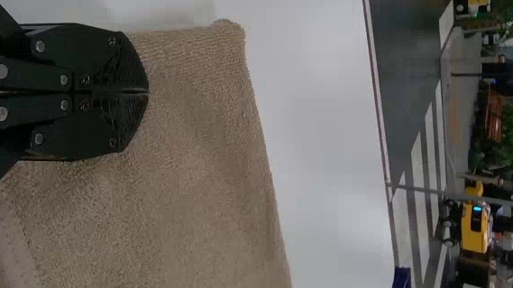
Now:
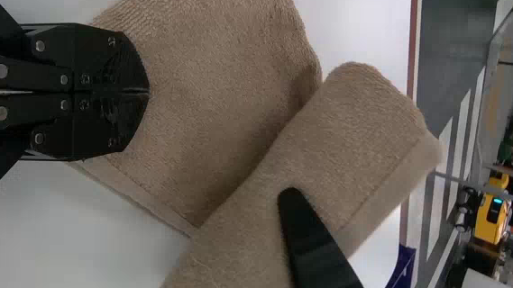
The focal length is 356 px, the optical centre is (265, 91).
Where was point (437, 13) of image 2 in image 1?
[388, 35]
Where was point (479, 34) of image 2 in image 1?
[428, 51]
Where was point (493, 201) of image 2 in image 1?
[473, 209]
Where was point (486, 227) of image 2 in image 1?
[472, 237]
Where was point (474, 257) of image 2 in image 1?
[467, 271]
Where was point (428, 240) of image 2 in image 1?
[420, 260]
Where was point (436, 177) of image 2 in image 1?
[416, 193]
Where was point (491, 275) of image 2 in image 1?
[487, 287]
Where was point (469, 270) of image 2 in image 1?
[465, 285]
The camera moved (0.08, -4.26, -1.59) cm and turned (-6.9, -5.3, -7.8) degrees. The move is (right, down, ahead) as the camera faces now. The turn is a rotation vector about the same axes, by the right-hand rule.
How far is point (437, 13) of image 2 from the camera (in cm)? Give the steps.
Same point in image 1: (388, 35)
Lens distortion: small
Without the rotation = (388, 35) rotated by (6.9, 5.3, 7.8) degrees = (440, 8)
Disparity in y = 8 - 13 = -5 px, too small to triangulate
Depth by eye ≈ 335.3 cm
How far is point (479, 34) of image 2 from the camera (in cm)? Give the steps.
Same point in image 1: (428, 51)
Lens distortion: small
Without the rotation = (428, 51) rotated by (6.9, 5.3, 7.8) degrees = (480, 30)
Disparity in y = 30 - 34 = -4 px, too small to triangulate
Depth by eye ≈ 498.9 cm
